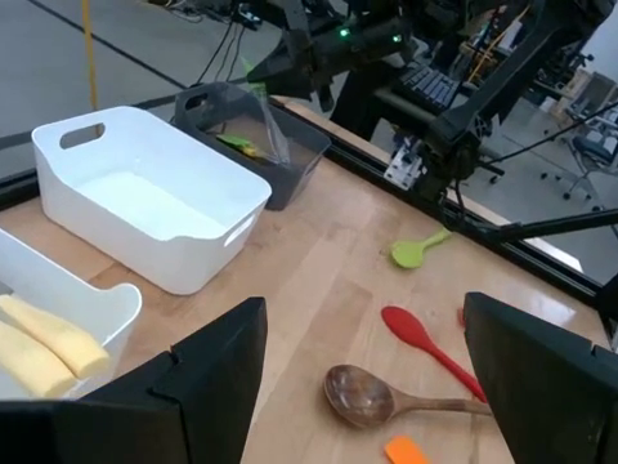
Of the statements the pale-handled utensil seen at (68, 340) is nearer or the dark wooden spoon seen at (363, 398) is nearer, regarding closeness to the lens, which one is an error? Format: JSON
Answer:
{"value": "the dark wooden spoon is nearer"}
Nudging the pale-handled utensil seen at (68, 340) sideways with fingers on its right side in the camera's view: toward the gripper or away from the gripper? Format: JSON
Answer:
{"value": "away from the gripper"}
